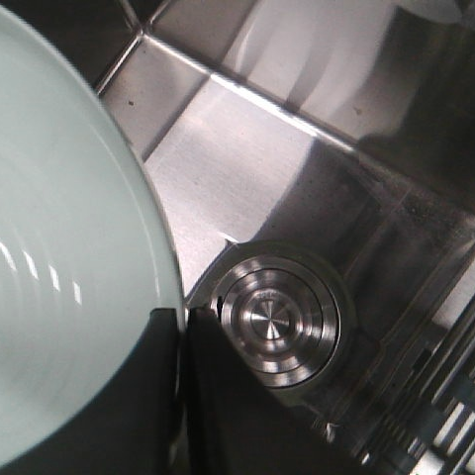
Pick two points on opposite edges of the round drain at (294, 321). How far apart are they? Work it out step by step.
Real size ≈ 12.5 cm
Edges: (227, 250), (332, 361)
Size in the image = √((332 - 227)² + (361 - 250)²) = 153 px
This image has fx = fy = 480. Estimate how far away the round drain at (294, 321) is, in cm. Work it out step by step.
Depth = focal length × real size / size in the image = 480 × 12.5 / 153 = 39.2 cm
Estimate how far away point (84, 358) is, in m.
0.139
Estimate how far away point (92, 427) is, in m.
0.068
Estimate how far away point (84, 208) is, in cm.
13.6
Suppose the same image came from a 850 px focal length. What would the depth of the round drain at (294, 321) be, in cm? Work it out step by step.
Depth = focal length × real size / size in the image = 850 × 12.5 / 153 = 69.4 cm
